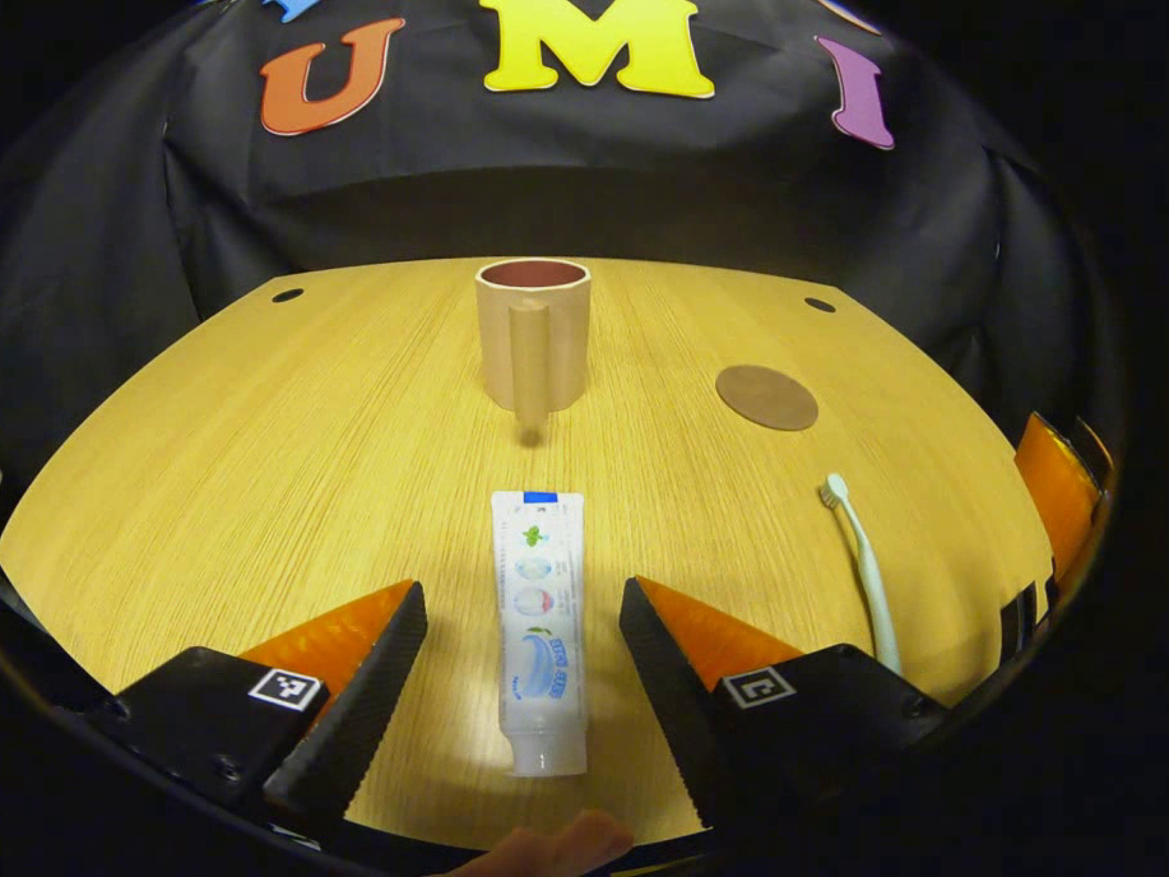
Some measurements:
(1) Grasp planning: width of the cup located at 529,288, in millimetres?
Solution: 66 millimetres
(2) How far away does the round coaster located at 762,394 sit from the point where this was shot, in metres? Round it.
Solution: 0.29 metres
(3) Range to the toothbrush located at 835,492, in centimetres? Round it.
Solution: 19 centimetres
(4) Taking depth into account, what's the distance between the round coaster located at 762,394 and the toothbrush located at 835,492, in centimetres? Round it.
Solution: 12 centimetres
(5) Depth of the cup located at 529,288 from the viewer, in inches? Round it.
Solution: 8 inches
